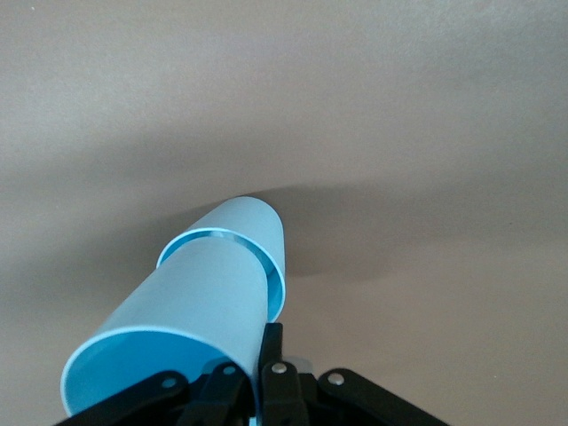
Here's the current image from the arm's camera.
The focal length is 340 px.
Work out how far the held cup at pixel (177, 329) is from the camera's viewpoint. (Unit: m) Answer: Close to 0.114 m.
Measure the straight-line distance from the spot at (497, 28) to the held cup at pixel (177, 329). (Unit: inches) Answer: Around 9.6 in.
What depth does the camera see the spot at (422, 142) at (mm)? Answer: Its depth is about 238 mm.
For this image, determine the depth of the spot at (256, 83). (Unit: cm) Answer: Its depth is about 23.2 cm.
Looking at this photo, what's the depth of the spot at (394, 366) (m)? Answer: Its depth is about 0.315 m.
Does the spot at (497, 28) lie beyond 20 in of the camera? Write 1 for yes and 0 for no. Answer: 0
